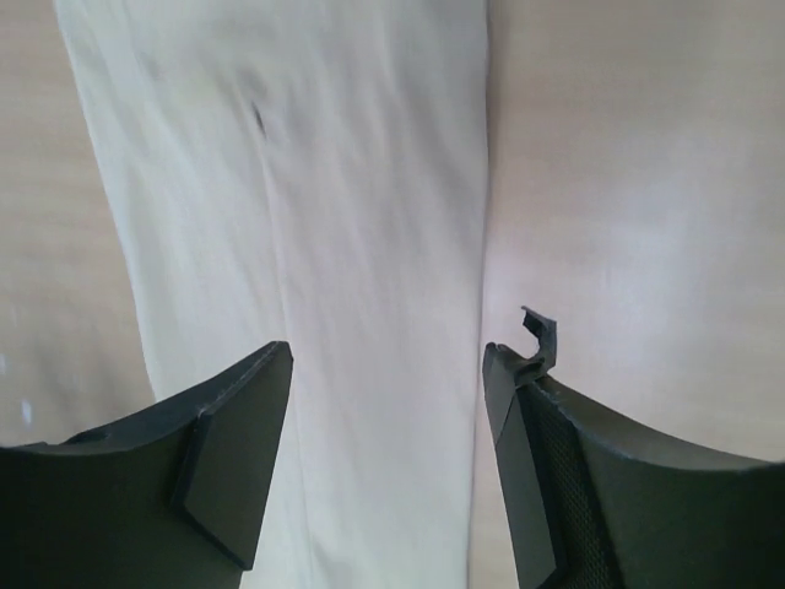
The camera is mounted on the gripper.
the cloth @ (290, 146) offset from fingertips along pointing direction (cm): 12.9
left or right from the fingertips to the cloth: left
